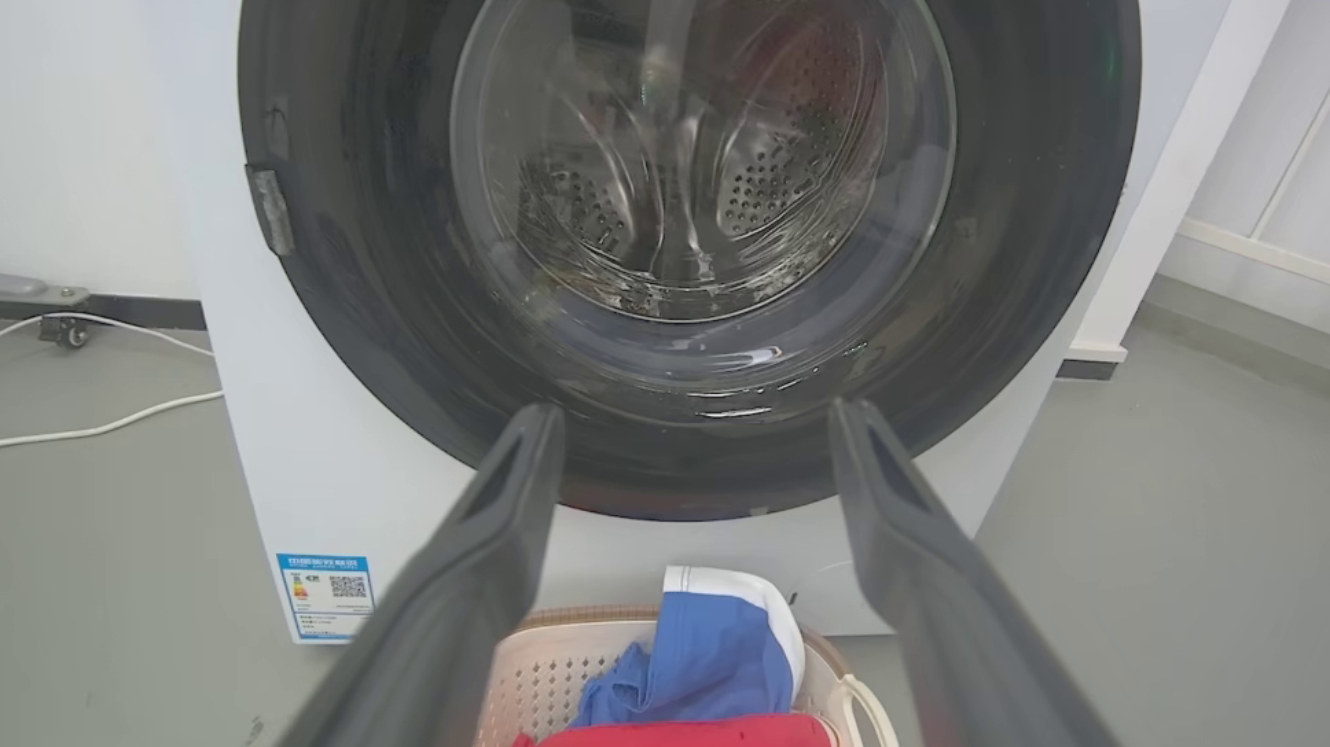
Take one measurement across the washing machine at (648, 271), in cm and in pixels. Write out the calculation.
Real size ≈ 55.0 cm
Edges: (197, 271), (1088, 271)
Size in the image = 1088 − 197 = 891 px
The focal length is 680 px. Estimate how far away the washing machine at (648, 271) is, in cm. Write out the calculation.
Distance from the camera = focal length × real size ÷ size in the image = 680 × 55.0 ÷ 891 = 42.0 cm
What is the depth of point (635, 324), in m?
0.506
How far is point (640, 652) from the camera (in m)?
0.528
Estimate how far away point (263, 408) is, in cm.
45.7
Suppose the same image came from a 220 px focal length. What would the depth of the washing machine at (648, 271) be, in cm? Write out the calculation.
Distance from the camera = focal length × real size ÷ size in the image = 220 × 55.0 ÷ 891 = 13.6 cm
